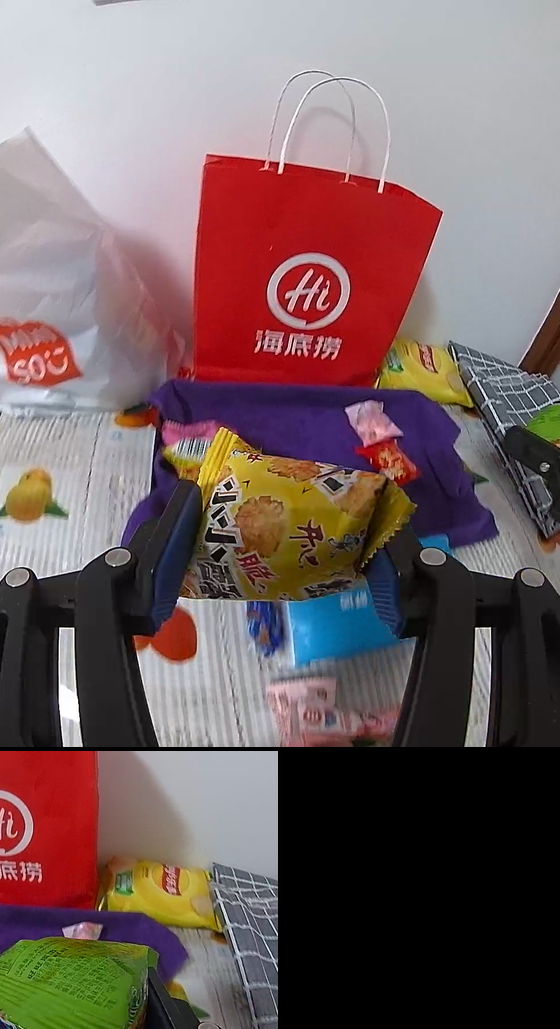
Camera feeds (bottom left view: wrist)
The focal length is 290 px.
line length the green snack bag located at [74, 992] to the point at [26, 820]: 26 centimetres
farther of the yellow chip bag located at [159, 893] and the green snack bag located at [74, 992]: the yellow chip bag
measured depth of the point at [68, 988]: 8 centimetres
3D distance between the point at [207, 792] and the yellow chip bag located at [159, 893]: 18 centimetres
depth excess of the point at [74, 781] over the point at [181, 1014]: 19 centimetres
